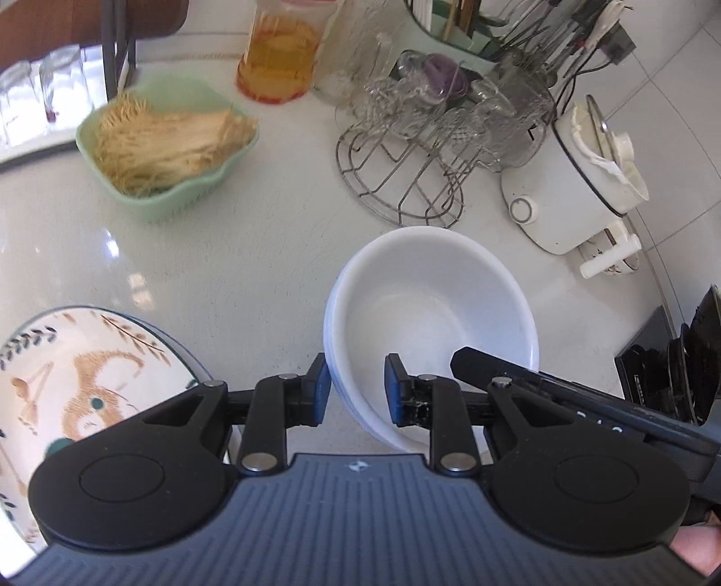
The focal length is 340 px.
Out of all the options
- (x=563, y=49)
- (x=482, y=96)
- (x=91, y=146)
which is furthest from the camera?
(x=563, y=49)

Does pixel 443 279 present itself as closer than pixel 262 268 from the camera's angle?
Yes

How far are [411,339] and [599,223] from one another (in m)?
0.36

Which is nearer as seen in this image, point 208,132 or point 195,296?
point 208,132

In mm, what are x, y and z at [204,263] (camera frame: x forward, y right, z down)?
(252, -125, -16)

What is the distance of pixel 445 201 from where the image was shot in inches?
15.53

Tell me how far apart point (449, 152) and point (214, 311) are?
0.31 metres

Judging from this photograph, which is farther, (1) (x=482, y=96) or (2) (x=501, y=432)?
(1) (x=482, y=96)

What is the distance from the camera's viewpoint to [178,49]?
1.057 feet

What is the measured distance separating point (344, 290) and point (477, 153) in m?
0.31

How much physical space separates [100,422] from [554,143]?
53.6 cm

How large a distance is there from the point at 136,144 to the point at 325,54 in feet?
0.86

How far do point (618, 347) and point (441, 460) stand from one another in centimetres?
59.1

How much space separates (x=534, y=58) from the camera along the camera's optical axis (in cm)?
42.1

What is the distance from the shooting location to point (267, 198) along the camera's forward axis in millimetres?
302

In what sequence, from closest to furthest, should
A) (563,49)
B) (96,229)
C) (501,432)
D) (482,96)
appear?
(501,432)
(96,229)
(482,96)
(563,49)

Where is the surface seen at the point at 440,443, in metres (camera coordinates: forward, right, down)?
(0.067, 0.018, 0.035)

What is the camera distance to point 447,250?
0.597 ft

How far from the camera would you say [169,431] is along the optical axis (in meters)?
0.06

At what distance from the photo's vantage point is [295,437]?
0.734 ft

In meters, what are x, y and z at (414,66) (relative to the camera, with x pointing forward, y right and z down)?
(0.282, 0.054, -0.215)

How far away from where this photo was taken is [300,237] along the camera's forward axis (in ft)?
0.98

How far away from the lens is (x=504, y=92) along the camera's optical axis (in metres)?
0.38
